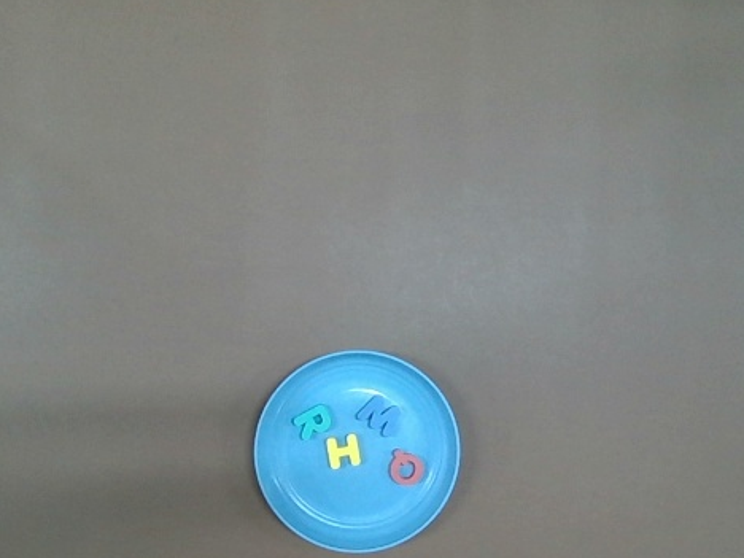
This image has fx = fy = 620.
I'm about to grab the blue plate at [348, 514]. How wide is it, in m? For the blue plate at [348, 514], the width is 0.201 m.
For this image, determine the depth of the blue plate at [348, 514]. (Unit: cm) The distance from the camera to the blue plate at [348, 514] is 61.6 cm.
